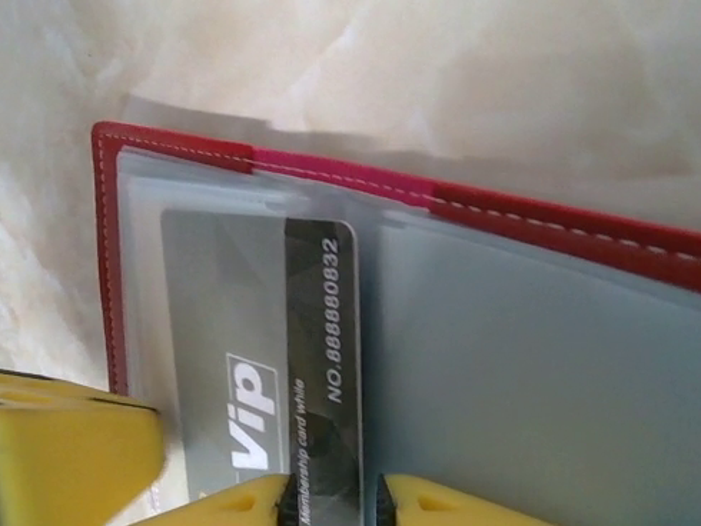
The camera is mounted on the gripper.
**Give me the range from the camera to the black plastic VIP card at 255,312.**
10.5 centimetres.

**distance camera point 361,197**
9.9 centimetres.

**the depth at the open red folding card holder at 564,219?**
7.7 centimetres.

